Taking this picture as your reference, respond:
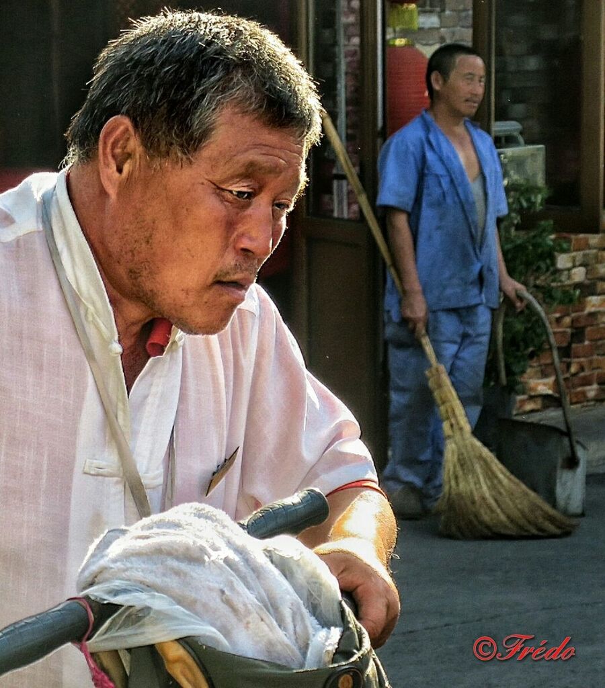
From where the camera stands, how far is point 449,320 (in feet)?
21.5

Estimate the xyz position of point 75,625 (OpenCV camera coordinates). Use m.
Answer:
(-0.19, 0.24, 1.23)

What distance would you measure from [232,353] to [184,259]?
0.28 metres

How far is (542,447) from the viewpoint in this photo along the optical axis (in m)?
6.57

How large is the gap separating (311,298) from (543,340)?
3.95 feet

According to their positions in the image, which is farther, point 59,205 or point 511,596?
point 511,596

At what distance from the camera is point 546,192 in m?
7.21

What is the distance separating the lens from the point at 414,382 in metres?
6.56

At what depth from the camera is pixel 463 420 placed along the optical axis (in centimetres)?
624

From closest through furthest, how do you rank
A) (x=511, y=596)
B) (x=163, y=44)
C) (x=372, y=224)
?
(x=163, y=44), (x=511, y=596), (x=372, y=224)

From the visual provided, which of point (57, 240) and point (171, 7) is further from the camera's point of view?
point (171, 7)

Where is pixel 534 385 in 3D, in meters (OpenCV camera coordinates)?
(1.31, 0.23, 8.15)

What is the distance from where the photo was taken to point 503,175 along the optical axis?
7.27 meters

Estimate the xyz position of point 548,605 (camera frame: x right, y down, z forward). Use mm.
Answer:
(926, 981, 5430)

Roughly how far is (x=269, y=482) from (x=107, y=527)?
1.08 feet

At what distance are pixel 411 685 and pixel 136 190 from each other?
10.4ft

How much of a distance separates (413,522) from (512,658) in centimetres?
173

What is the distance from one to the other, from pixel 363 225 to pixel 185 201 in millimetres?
5102

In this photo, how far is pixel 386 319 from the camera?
6.66 m

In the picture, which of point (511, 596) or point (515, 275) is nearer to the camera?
point (511, 596)

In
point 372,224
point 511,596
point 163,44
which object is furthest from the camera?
point 372,224

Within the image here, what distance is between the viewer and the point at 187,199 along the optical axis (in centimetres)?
176

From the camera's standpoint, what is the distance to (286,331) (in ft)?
6.97
